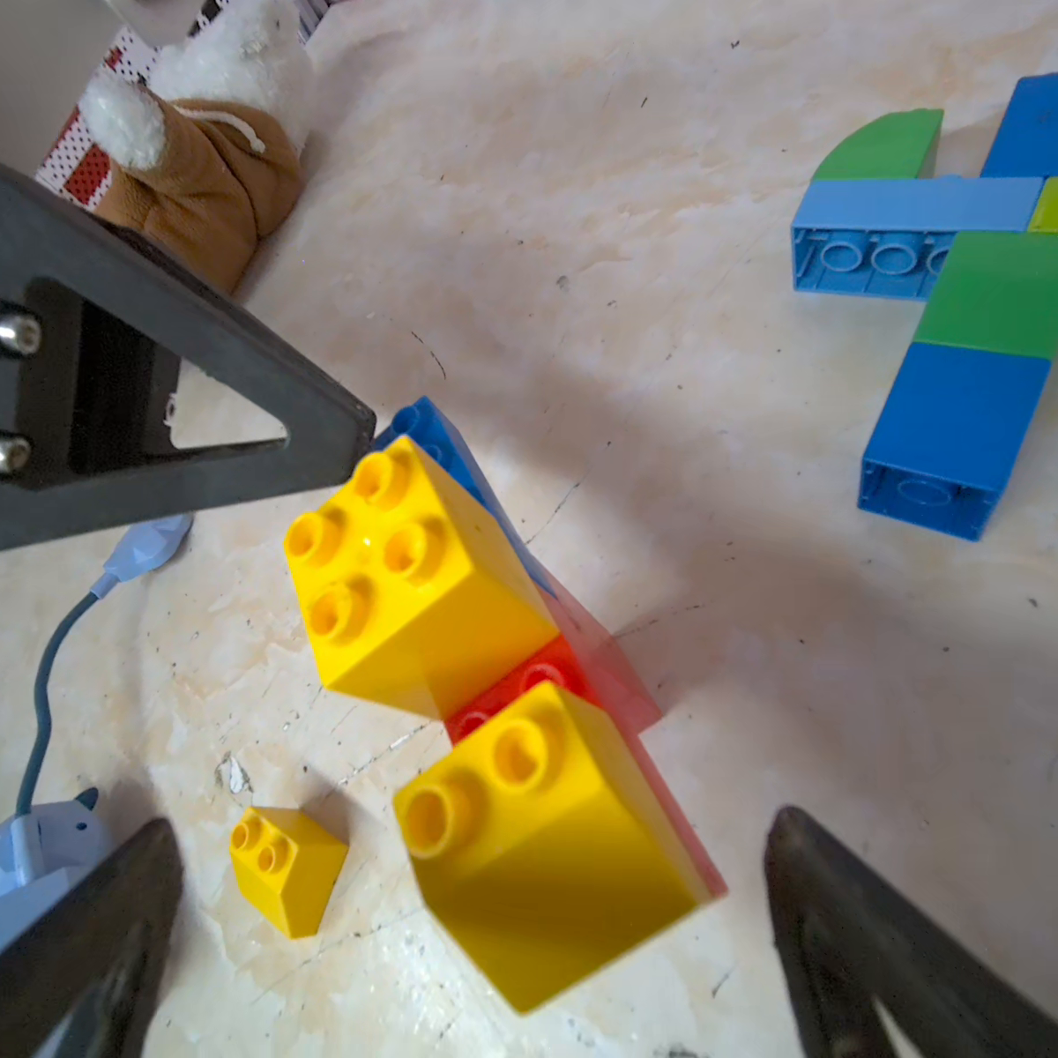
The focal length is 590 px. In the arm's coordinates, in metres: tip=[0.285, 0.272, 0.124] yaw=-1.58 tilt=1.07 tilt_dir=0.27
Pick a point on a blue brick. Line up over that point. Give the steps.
Blue brick: pixel (949, 431)
Where the gripper would land: (631, 881)
Gap right in the image ≈ 0.108 m
Gap up in the image ≈ 0.096 m
Image right, in the arm's axes = (cos(yaw), sin(yaw)) = (cos(-1.58), sin(-1.58)) = (-0.009, -1.000)
Image up, in the arm's axes = (-sin(yaw), cos(yaw)) = (1.000, -0.009)
Move = gap right × image right + gap up × image up = 0.108 × (-0.009, -1.000) + 0.096 × (1.000, -0.009) = (0.095, -0.109) m
New position = tip + move = (0.285, 0.272) + (0.095, -0.109) = (0.380, 0.163) m
Length of the move = √(0.095² + (-0.109)²) = 0.145 m
Lined up before moving (within 0.02 m)? 0.145 ≥ 0.02, so no
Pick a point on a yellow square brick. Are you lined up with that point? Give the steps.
Yellow square brick: pixel (286, 853)
Where the gripper would land: (631, 881)
Gap right in the image ≈ -0.114 m
Gap up in the image ≈ 0.008 m
Image right, in the arm's axes = (cos(yaw), sin(yaw)) = (cos(-1.58), sin(-1.58)) = (-0.009, -1.000)
Image up, in the arm's axes = (-sin(yaw), cos(yaw)) = (1.000, -0.009)
Move = gap right × image right + gap up × image up = -0.114 × (-0.009, -1.000) + 0.008 × (1.000, -0.009) = (0.009, 0.114) m
New position = tip + move = (0.285, 0.272) + (0.009, 0.114) = (0.294, 0.386) m
Length of the move = √(0.009² + 0.114²) = 0.114 m
Lined up (within 0.02 m)? 0.114 ≥ 0.02, so no
